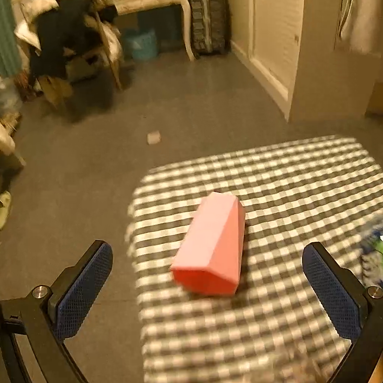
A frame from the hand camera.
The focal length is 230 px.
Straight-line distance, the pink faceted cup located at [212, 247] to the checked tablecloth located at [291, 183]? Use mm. Approx. 167 millimetres.
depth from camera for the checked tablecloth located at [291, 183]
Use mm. Approx. 305 millimetres.
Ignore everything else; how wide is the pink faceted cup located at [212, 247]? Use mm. Approx. 56 millimetres.
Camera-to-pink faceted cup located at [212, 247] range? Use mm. Approx. 192 millimetres.
